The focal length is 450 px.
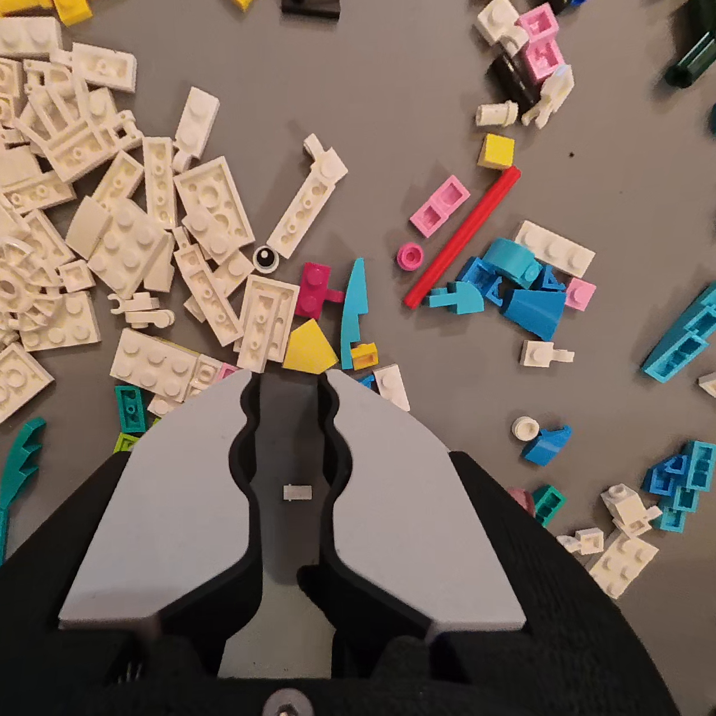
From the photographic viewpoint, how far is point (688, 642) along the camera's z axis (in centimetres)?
18.6

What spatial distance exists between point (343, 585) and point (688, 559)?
0.17 m

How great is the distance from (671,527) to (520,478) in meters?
0.05

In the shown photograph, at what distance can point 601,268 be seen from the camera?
0.15 m

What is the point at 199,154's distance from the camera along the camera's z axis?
5.08 inches

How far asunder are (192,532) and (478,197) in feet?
0.41

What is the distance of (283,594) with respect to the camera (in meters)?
0.16

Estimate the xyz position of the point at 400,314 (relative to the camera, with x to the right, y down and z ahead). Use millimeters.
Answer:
(12, -13, 149)

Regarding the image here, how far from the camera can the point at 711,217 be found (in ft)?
0.51

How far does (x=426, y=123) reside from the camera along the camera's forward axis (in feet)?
0.46

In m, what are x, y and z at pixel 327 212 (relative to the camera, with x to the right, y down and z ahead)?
(-0.011, -0.042, 0.140)

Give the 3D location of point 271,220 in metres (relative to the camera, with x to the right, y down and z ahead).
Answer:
(-0.028, -0.041, 0.139)

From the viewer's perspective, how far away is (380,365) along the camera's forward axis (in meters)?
0.15

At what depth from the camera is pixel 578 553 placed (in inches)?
6.76

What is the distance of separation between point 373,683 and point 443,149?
0.445ft

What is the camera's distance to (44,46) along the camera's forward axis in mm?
119
